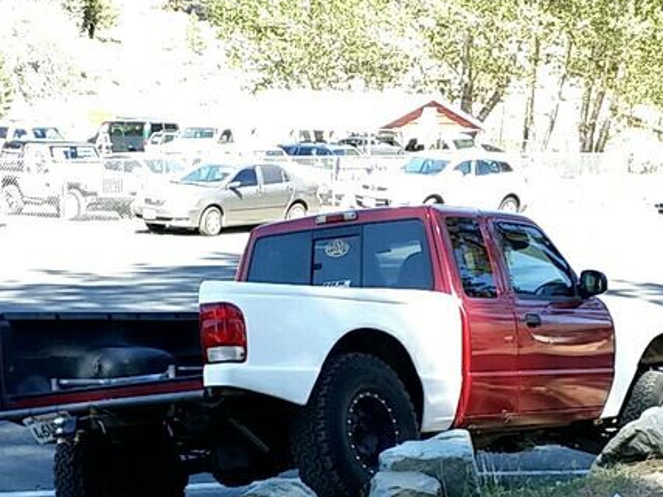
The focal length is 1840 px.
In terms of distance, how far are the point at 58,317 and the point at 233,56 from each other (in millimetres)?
60278

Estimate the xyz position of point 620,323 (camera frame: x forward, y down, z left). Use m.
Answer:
(11.57, 0.47, -1.82)

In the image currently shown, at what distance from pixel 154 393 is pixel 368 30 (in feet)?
178

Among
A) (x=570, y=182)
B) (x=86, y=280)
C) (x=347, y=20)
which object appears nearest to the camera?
(x=86, y=280)

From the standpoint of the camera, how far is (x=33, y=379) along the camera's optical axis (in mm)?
9224

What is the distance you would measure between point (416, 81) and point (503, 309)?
5755 cm

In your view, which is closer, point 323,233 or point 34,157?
point 323,233

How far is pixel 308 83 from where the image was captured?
67.5 metres

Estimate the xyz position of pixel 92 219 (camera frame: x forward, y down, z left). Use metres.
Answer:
(40.02, -0.61, 5.17)

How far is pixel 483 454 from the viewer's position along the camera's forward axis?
11.8 metres

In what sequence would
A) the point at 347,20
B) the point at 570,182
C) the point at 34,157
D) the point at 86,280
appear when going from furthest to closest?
1. the point at 347,20
2. the point at 570,182
3. the point at 34,157
4. the point at 86,280

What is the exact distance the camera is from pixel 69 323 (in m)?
9.46

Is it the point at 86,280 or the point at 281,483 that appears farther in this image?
the point at 86,280

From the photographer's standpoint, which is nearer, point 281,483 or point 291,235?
point 281,483

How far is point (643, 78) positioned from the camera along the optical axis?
5905cm

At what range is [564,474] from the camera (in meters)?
11.4

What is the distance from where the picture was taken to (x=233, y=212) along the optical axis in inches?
1471

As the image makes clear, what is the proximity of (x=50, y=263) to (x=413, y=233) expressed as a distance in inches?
772

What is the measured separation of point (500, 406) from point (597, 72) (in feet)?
161

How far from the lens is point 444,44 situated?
62629 millimetres

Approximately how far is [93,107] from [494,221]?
67340 mm

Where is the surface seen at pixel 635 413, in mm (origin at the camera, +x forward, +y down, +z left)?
(11659, 1053, -1942)

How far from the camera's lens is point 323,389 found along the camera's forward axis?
32.2ft
